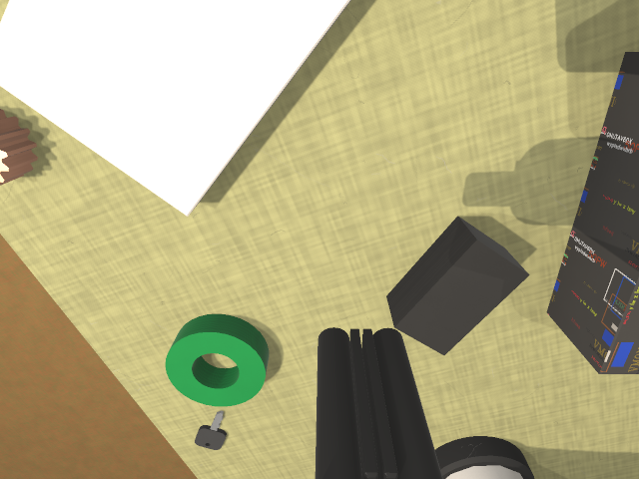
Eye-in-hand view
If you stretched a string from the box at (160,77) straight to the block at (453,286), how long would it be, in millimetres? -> Estimated: 182 millimetres.
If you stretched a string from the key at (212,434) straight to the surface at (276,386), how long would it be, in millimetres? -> Estimated: 73 millimetres.
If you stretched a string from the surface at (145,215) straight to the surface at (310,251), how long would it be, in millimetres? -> Estimated: 101 millimetres.
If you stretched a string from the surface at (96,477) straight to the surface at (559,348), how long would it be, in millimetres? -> Estimated: 2190 millimetres.
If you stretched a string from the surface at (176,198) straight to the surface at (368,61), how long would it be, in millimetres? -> Estimated: 121 millimetres.
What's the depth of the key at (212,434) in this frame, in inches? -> It's roughly 12.3 inches from the lens.
